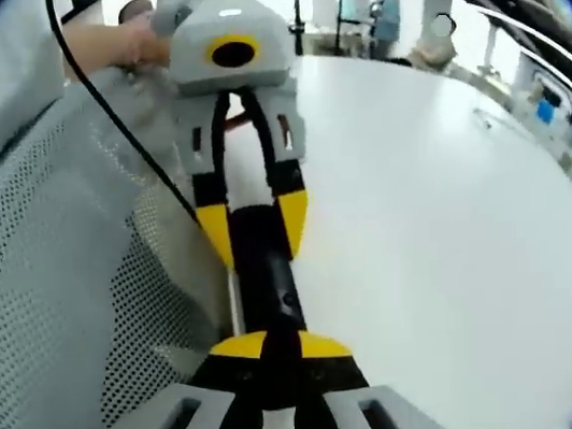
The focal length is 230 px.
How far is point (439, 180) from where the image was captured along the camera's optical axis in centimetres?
22.9

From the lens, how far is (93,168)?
144 millimetres

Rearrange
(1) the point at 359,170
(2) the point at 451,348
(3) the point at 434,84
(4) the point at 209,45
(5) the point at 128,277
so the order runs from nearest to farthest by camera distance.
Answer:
(4) the point at 209,45 < (2) the point at 451,348 < (5) the point at 128,277 < (1) the point at 359,170 < (3) the point at 434,84

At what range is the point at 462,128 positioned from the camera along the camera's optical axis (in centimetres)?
33.6

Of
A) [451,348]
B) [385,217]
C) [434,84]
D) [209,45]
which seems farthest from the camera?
[434,84]

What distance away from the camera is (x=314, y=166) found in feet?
0.781

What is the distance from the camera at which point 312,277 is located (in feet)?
0.522

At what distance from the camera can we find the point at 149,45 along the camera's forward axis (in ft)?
0.430

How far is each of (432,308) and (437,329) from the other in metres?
0.018

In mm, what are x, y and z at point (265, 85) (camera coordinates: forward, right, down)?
(136, -13, -87)

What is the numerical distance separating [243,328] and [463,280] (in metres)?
0.185

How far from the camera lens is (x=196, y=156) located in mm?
140

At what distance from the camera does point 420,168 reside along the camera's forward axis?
0.792 feet

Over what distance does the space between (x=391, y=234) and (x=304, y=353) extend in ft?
0.453

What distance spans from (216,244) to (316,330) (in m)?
0.088

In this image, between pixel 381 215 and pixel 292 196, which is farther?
pixel 381 215

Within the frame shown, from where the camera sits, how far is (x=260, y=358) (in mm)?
72

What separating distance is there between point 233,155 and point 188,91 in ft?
0.431

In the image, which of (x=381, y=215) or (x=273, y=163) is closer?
(x=273, y=163)

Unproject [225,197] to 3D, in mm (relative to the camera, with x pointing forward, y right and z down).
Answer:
(149, -41, -12)

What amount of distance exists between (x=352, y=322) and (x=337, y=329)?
0.039 ft

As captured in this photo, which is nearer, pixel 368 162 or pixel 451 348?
pixel 451 348

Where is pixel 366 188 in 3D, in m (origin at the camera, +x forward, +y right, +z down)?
(0.216, 0.080, -0.026)
